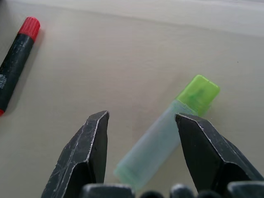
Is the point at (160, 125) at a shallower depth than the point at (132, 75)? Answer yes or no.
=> yes
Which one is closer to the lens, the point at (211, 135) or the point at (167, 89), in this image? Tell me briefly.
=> Should be the point at (211, 135).
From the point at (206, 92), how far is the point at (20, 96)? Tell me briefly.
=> About 17.2 cm apart.
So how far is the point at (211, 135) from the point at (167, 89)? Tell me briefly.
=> My estimate is 8.5 cm.
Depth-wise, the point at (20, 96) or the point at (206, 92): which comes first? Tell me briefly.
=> It's the point at (206, 92).
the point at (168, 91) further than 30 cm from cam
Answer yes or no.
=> no
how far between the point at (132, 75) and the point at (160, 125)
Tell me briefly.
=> Somewhere around 5.7 cm.
